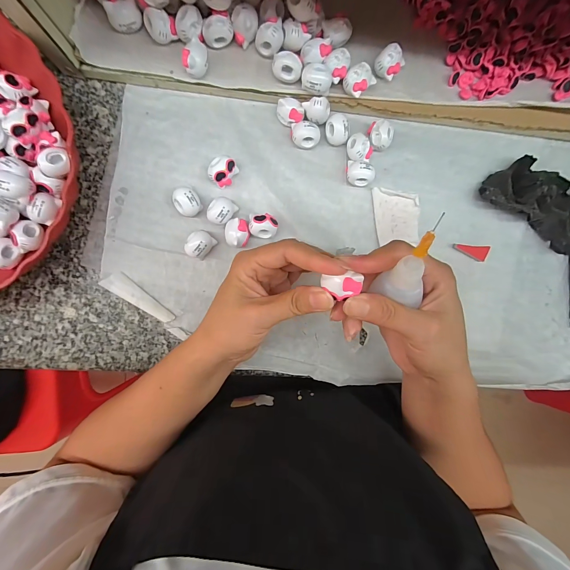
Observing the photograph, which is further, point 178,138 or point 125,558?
point 178,138

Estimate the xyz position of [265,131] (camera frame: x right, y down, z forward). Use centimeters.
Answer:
(-1.8, -14.3, 27.3)

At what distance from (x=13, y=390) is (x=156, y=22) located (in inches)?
23.34

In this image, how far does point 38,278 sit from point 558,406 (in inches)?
68.57

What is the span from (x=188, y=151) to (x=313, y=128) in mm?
116

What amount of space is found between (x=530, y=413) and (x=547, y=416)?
0.238 ft

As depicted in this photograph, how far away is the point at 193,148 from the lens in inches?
10.62

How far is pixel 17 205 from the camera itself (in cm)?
23.9

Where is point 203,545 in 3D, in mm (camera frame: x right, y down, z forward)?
(-44, 140, 157)

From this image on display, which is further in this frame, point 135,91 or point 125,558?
point 135,91

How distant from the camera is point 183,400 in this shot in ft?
0.774

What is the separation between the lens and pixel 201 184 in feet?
0.891

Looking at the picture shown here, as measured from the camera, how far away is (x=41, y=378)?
1.689ft

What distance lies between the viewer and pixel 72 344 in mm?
268

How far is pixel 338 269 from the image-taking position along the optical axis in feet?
0.551

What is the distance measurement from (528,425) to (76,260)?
6.737ft

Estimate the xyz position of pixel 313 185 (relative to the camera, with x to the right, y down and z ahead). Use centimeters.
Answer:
(2.7, -9.5, 27.8)

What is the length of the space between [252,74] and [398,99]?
13.3 centimetres

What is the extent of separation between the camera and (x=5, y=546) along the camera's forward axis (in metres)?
0.174

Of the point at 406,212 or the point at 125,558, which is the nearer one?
the point at 125,558

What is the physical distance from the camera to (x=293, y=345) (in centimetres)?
28.3
